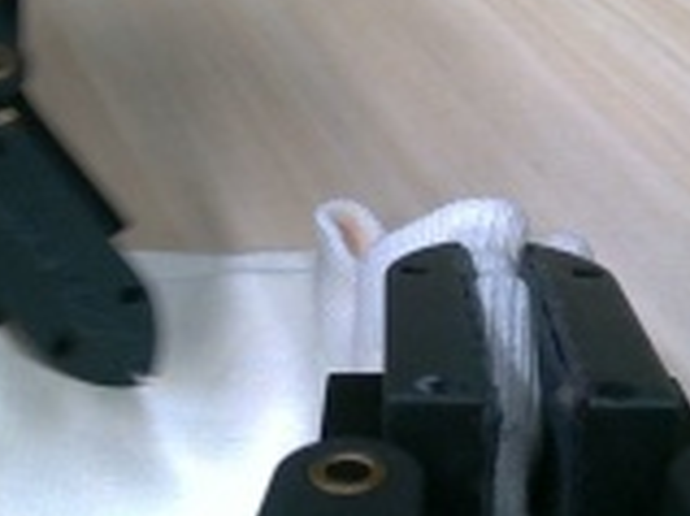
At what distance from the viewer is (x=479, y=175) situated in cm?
17.7

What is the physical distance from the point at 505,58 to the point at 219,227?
2.68 inches

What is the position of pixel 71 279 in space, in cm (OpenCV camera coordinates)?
(-3.7, 0.3, 13.1)

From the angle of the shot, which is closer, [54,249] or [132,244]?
[54,249]

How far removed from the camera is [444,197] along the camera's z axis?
0.579ft

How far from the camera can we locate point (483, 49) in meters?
0.196

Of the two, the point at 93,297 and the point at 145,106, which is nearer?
the point at 93,297

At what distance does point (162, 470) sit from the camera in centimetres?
14.9

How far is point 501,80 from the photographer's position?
190 millimetres

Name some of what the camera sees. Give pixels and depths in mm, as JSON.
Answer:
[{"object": "cloth", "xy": [197, 448], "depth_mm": 150}]

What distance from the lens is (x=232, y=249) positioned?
17.9 cm

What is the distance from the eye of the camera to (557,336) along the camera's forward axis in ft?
0.278

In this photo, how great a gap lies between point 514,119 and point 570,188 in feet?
0.067

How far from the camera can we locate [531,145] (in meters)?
0.179

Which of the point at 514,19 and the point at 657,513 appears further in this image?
the point at 514,19

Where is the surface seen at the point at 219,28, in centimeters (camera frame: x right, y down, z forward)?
(-2.8, -5.2, 21.6)

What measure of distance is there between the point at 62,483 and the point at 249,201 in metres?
0.063

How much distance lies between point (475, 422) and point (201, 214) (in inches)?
4.71
